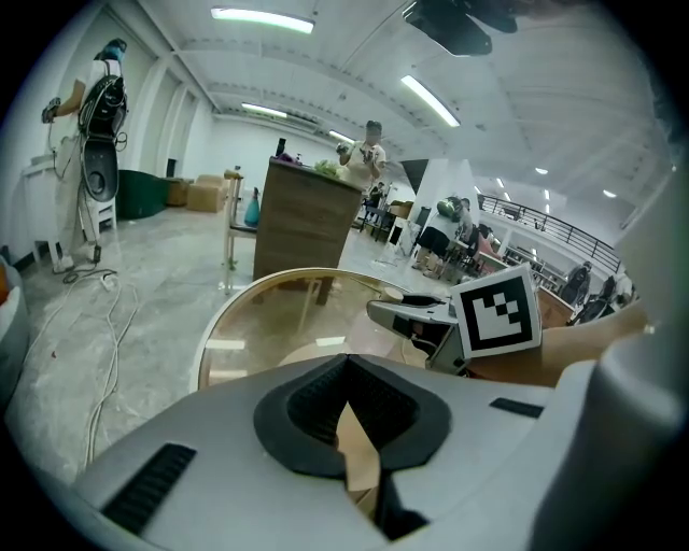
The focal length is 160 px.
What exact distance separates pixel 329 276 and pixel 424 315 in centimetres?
35.9

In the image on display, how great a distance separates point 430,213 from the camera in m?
3.42

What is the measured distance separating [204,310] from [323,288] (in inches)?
27.73

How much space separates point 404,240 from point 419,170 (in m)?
2.59

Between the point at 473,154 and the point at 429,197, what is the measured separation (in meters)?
1.44

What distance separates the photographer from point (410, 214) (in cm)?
391.1

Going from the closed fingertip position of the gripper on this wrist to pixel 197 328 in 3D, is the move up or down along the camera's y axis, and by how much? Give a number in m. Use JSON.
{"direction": "down", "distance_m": 0.201}

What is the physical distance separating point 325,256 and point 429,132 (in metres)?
3.84

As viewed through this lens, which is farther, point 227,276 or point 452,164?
point 452,164

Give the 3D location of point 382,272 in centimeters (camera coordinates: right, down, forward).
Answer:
(49.1, -0.9, 208.5)

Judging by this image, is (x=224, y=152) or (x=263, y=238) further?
(x=224, y=152)

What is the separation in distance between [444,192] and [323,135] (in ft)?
11.73

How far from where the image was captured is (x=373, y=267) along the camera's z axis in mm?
2131

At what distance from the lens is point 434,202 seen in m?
3.32

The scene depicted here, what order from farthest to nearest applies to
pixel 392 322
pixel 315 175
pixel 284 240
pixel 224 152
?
pixel 224 152, pixel 284 240, pixel 315 175, pixel 392 322

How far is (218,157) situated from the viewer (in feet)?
10.32

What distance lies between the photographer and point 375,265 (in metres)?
2.28

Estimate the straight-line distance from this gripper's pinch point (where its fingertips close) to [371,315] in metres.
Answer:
0.11

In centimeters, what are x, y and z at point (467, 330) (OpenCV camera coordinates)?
(10.8, 5.1, 11.9)

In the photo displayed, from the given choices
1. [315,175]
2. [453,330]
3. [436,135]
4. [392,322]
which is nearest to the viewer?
[453,330]

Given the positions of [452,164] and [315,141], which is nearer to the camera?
[452,164]

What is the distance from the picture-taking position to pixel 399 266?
2667mm

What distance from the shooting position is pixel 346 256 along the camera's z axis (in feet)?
7.23

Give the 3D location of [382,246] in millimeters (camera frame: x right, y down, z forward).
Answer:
(898, -635, 3792)

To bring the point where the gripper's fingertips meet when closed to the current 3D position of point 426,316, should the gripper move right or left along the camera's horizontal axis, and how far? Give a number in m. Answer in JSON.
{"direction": "right", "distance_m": 0.077}

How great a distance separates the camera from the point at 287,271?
397mm

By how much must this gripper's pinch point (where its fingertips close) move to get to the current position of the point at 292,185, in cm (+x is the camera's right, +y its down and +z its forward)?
(-23.9, -43.9, 53.2)
